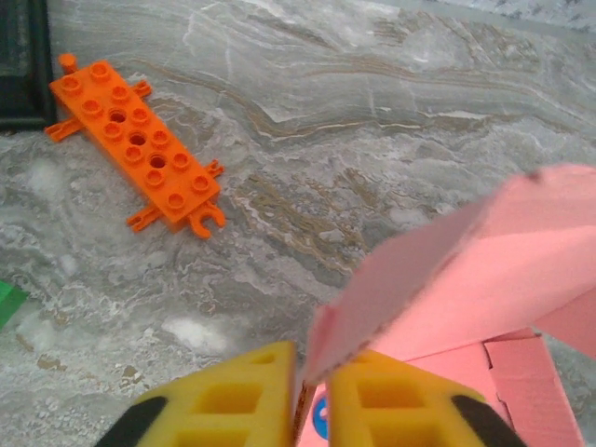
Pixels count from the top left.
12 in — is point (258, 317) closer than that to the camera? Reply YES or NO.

YES.

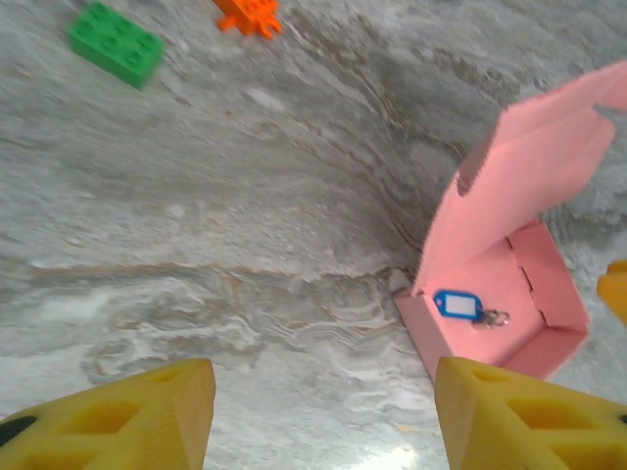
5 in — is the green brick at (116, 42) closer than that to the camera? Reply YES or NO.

NO.

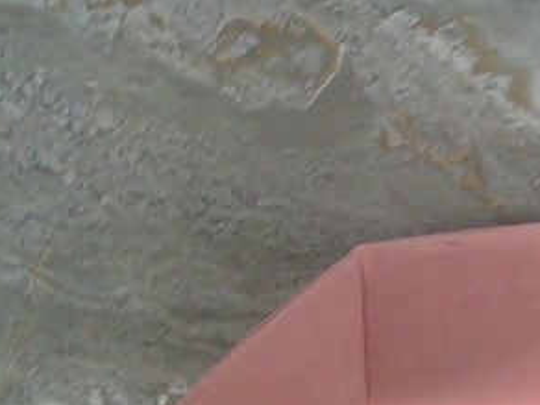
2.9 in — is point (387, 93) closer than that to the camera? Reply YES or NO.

NO.

